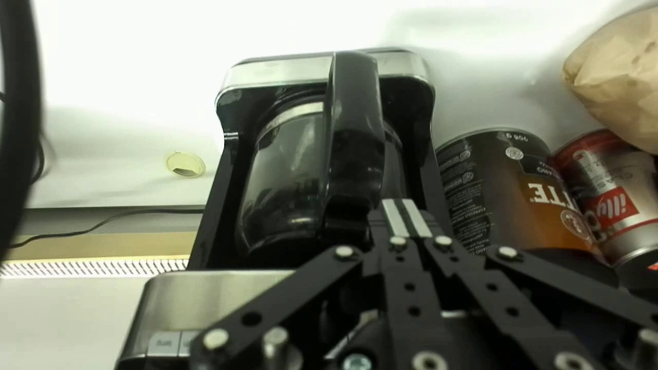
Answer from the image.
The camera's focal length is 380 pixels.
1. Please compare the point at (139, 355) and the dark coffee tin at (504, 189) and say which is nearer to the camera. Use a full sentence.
Of the point at (139, 355) and the dark coffee tin at (504, 189), the lower depth value goes to the point at (139, 355).
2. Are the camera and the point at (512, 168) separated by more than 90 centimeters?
no
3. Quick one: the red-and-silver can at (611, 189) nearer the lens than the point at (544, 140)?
yes
